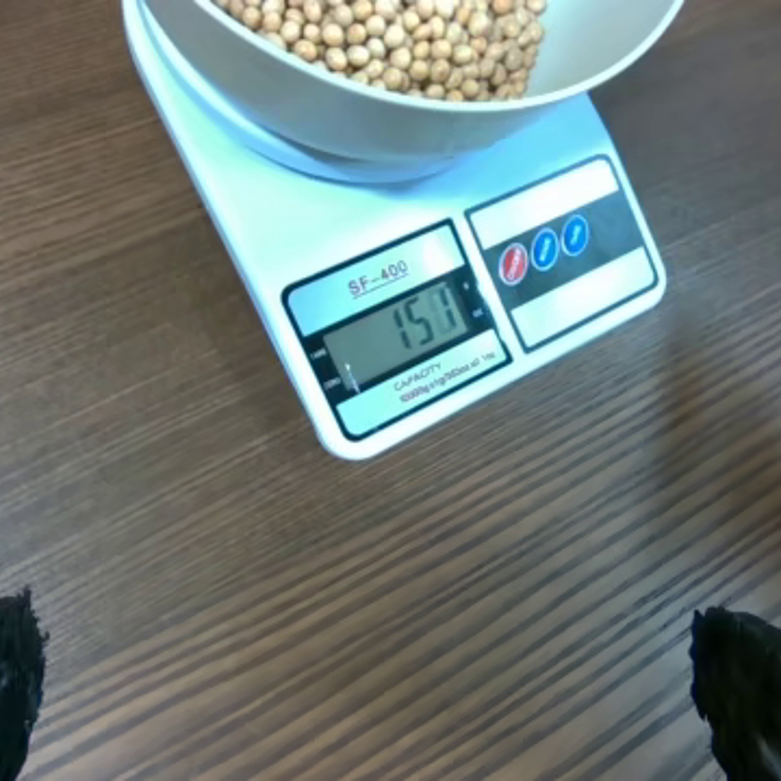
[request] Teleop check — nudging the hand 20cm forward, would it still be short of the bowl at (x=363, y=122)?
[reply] no
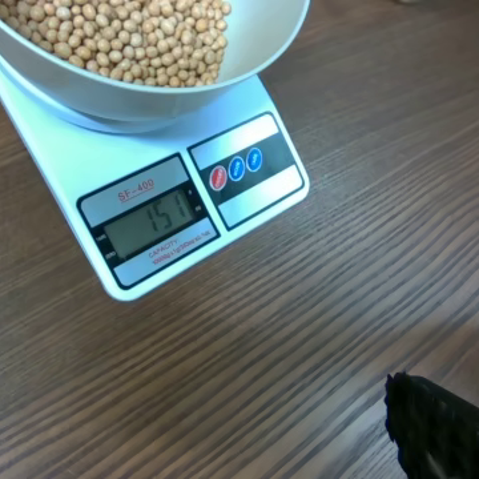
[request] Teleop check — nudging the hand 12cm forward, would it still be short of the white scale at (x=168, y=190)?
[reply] yes
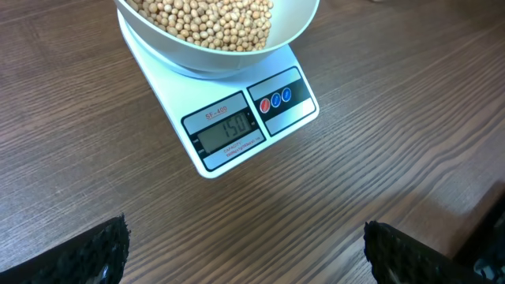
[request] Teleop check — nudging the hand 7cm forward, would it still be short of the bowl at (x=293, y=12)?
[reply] yes
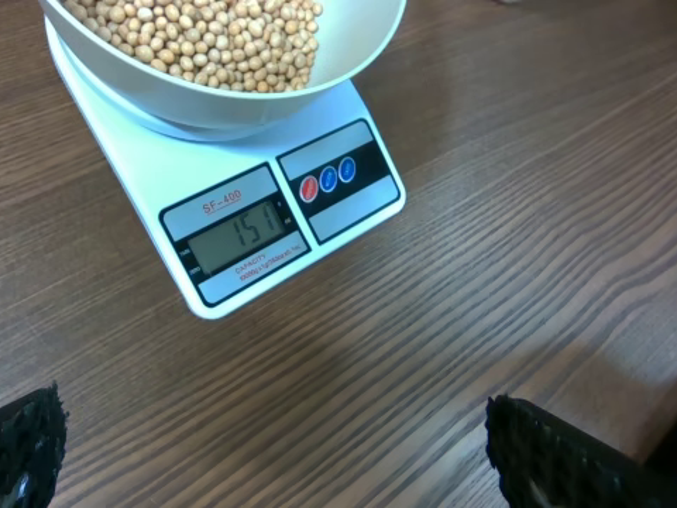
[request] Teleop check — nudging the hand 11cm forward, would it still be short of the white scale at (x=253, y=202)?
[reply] yes
